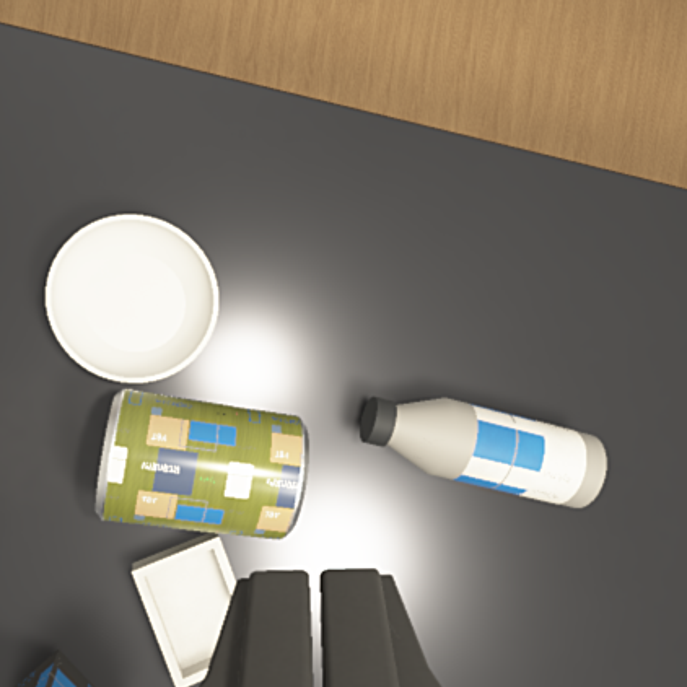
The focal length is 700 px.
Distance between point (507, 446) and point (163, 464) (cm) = 21.0
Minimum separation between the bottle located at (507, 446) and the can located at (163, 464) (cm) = 4.2
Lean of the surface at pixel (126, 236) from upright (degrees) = 43
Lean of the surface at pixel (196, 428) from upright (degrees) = 52
